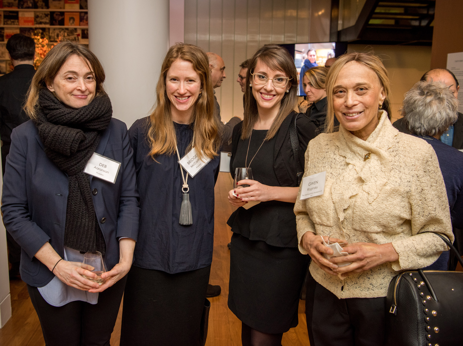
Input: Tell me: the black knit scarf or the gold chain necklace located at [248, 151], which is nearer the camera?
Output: The black knit scarf.
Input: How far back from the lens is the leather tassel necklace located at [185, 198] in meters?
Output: About 1.72 m.
